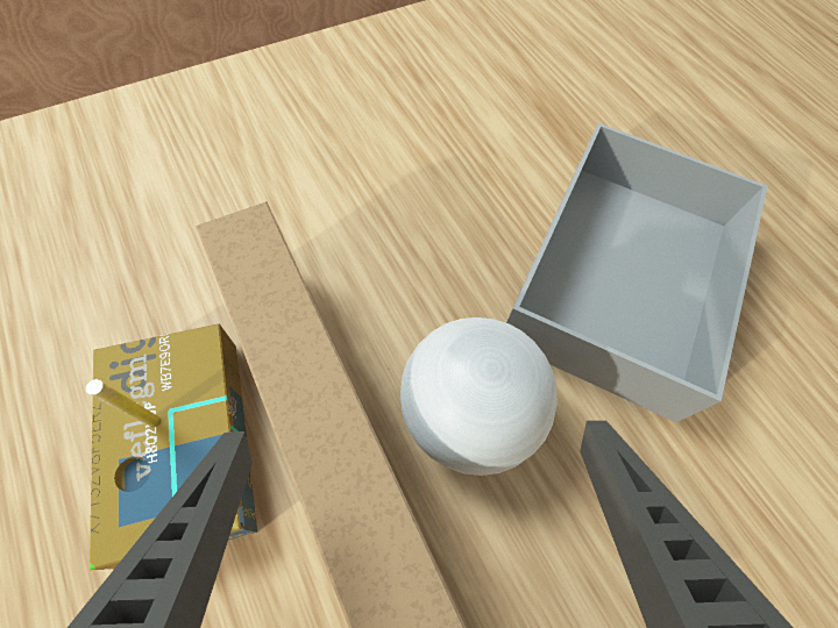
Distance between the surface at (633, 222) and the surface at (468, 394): 0.155 metres
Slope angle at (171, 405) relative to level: 0°
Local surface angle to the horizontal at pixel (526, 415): 38°
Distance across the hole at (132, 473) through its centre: 0.012 metres
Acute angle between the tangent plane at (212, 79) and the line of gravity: 90°
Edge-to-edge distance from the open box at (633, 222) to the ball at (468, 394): 0.009 metres
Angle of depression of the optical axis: 64°
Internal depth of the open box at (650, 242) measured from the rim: 0.030 metres
